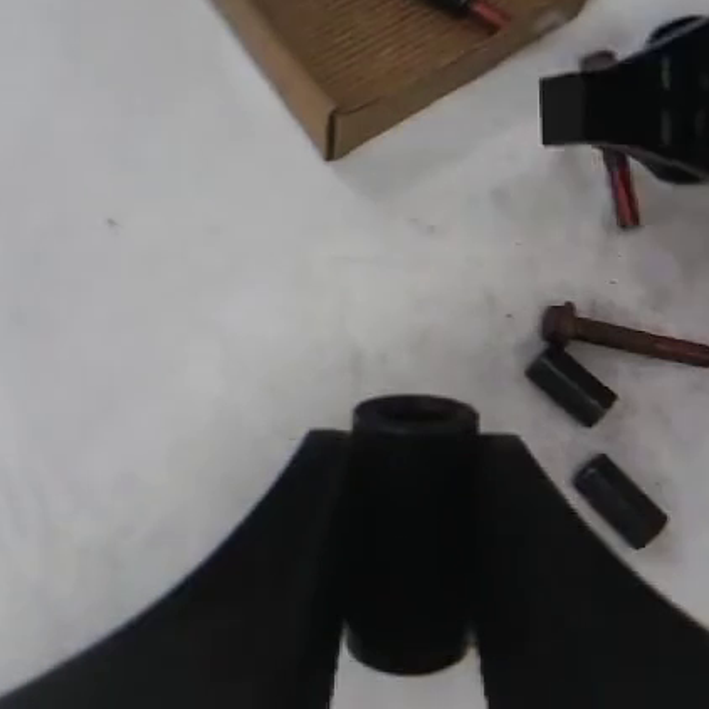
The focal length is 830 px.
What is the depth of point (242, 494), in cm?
30.6
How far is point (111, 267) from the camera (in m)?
0.333
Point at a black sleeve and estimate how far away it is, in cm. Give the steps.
Location: (405, 550)
Opposite edges: (405, 676), (414, 395)
Span in pixels = sqrt((414 - 405)**2 + (676 - 395)**2) = 281 px
Actual span ~ 3.7 cm
Depth = focal length * actual span / span in pixels = 830 * 3.7 / 281 = 10.9 cm
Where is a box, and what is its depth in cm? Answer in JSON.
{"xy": [269, 54], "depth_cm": 34.6}
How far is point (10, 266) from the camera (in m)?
0.329
